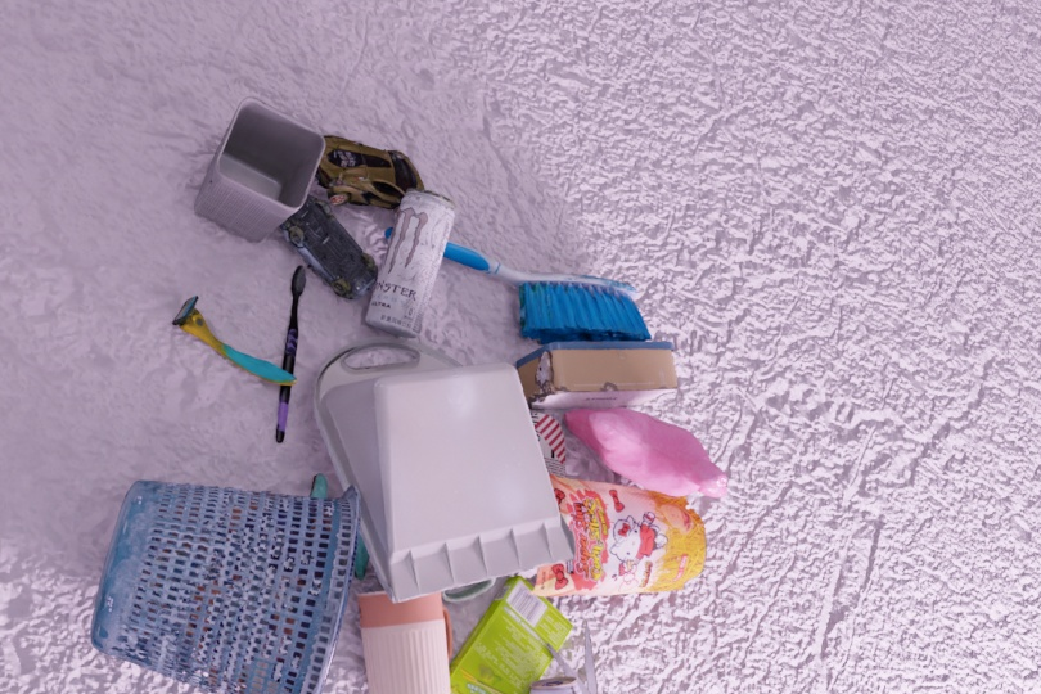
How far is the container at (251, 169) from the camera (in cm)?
115.1
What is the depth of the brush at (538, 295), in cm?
130.1
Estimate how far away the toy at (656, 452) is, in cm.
128.0
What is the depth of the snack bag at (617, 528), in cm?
126.2
